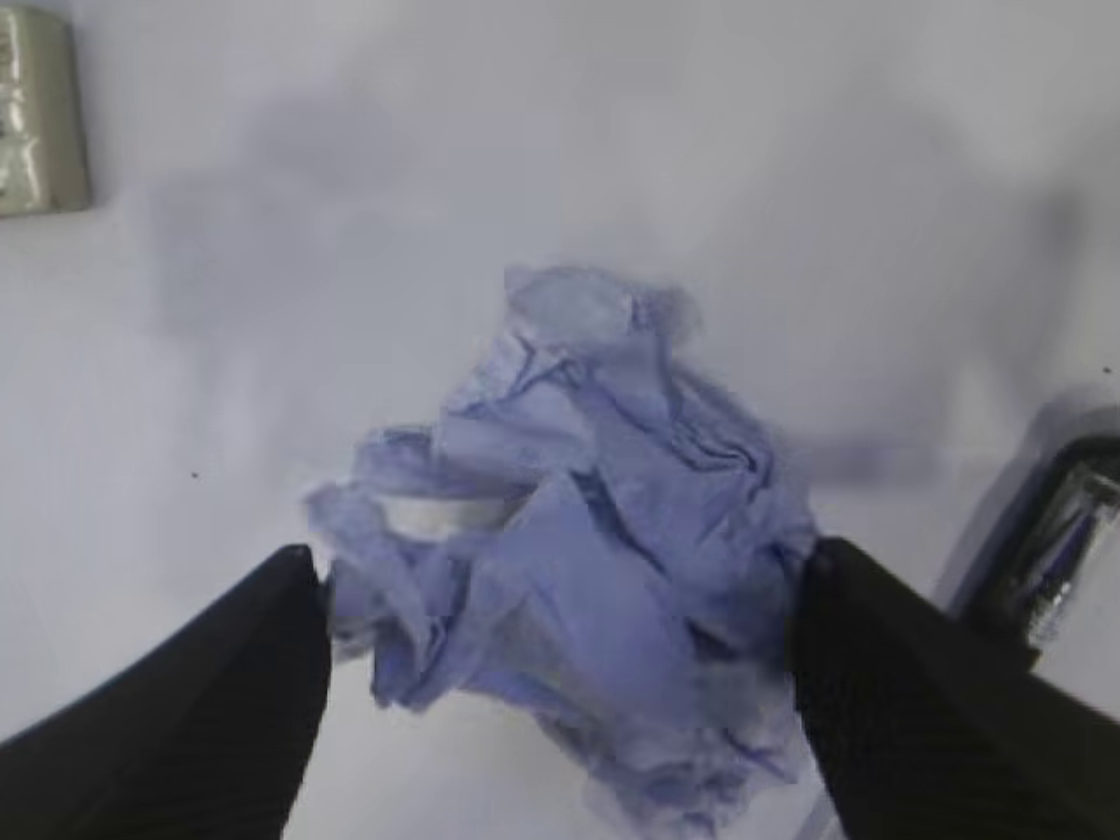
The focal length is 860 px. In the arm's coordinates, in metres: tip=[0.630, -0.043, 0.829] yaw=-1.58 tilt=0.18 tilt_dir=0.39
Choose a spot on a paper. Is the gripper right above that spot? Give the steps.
Paper: at (595, 527)
Where the gripper would land: (554, 567)
Gap right in the image ≈ 0.006 m
Gap up in the image ≈ 0.009 m
Image right, in the arm's axes = (cos(yaw), sin(yaw)) = (cos(-1.58), sin(-1.58)) = (-0.009, -1.000)
Image up, in the arm's axes = (-sin(yaw), cos(yaw)) = (1.000, -0.009)
Move = gap right · image right + gap up · image up = 0.006 · (-0.009, -1.000) + 0.009 · (1.000, -0.009) = (0.009, -0.006) m
New position = tip + move = (0.630, -0.043) + (0.009, -0.006) = (0.639, -0.049) m
Distance to move = √(0.009² + (-0.006)²) = 0.011 m
Lined up (within 0.02 m)? 0.011 < 0.02, so yes
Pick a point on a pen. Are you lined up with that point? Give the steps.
Pen: at (1050, 545)
Where the gripper would land: (554, 567)
Gap right in the image ≈ 0.080 m
Gap up in the image ≈ -0.005 m (measured parallel to the ground, though from here the point appears above the landing spot)
Image right, in the arm's axes = (cos(yaw), sin(yaw)) = (cos(-1.58), sin(-1.58)) = (-0.009, -1.000)
Image up, in the arm's axes = (-sin(yaw), cos(yaw)) = (1.000, -0.009)
Move = gap right · image right + gap up · image up = 0.080 · (-0.009, -1.000) + (-0.005) · (1.000, -0.009) = (-0.006, -0.080) m
New position = tip + move = (0.630, -0.043) + (-0.006, -0.080) = (0.624, -0.123) m
Distance to move = √((-0.006)² + (-0.080)²) = 0.080 m
Lined up (within 0.02 m)? 0.080 ≥ 0.02, so no
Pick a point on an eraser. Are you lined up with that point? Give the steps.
Eraser: at (35, 114)
Where the gripper would land: (554, 567)
Gap right in the image ≈ -0.083 m
Gap up in the image ≈ 0.062 m
Image right, in the arm's axes = (cos(yaw), sin(yaw)) = (cos(-1.58), sin(-1.58)) = (-0.009, -1.000)
Image up, in the arm's axes = (-sin(yaw), cos(yaw)) = (1.000, -0.009)
Move = gap right · image right + gap up · image up = -0.083 · (-0.009, -1.000) + 0.062 · (1.000, -0.009) = (0.063, 0.082) m
New position = tip + move = (0.630, -0.043) + (0.063, 0.082) = (0.693, 0.039) m
Distance to move = √(0.063² + 0.082²) = 0.103 m
Lined up (within 0.02 m)? 0.103 ≥ 0.02, so no
